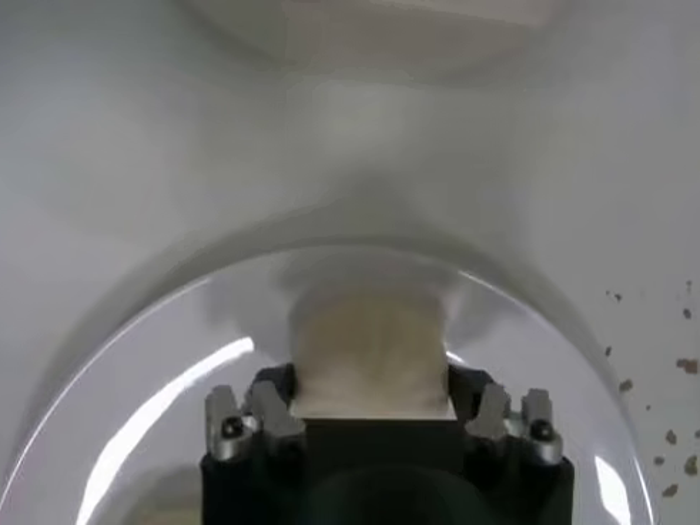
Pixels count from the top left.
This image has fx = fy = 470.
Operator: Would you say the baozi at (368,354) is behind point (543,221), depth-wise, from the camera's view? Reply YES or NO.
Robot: NO
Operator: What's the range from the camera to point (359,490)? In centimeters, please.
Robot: 12.6
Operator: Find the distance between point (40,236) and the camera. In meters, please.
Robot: 0.229
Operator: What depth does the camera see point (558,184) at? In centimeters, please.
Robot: 26.1
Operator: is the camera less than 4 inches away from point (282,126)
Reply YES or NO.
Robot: NO
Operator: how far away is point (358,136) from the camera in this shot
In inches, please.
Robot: 9.8
